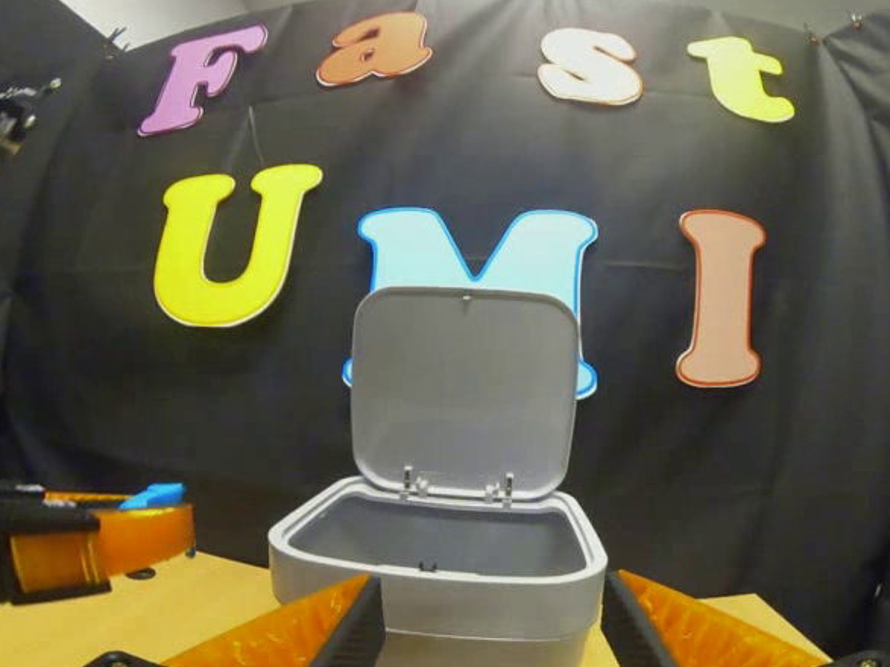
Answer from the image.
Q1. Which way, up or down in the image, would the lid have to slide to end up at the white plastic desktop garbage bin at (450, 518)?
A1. Down.

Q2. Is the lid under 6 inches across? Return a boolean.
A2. False

